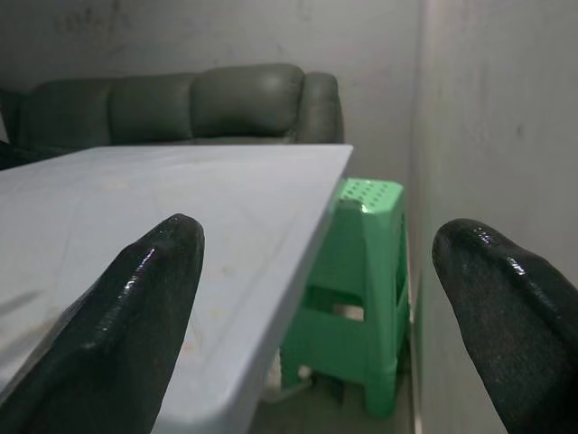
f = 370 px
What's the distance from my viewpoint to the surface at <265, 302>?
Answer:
0.293 m
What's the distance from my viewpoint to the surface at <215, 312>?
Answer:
0.281 m
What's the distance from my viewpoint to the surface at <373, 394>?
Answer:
1.018 m
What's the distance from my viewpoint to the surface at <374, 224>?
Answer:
0.859 m
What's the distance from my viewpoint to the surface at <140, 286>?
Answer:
0.067 m
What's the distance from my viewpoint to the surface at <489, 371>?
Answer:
0.079 m
